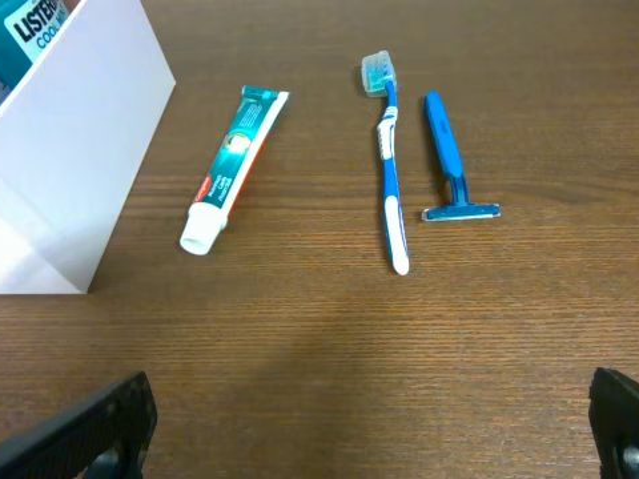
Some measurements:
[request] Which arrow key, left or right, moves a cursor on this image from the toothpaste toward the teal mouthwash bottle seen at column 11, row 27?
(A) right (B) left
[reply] B
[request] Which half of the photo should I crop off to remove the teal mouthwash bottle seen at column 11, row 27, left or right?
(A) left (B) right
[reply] A
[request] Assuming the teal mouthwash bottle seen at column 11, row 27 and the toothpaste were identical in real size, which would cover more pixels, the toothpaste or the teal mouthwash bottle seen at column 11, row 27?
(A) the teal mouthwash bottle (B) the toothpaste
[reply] A
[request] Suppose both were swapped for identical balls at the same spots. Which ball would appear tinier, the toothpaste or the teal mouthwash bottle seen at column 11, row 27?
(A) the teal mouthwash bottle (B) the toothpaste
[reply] B
